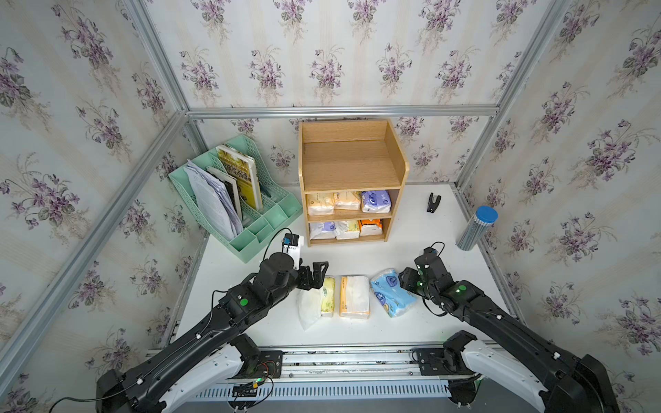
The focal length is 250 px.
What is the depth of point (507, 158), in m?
0.963
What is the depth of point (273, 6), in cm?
74.1
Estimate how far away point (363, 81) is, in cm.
90.8
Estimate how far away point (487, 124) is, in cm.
101.4
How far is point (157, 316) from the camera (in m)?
0.829
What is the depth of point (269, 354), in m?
0.759
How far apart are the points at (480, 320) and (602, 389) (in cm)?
18.4
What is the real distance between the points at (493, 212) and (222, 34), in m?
1.061
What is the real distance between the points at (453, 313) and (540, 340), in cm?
16.1
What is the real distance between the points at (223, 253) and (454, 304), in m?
0.836
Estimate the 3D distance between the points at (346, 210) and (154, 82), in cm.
75.6
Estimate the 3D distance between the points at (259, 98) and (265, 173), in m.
0.315
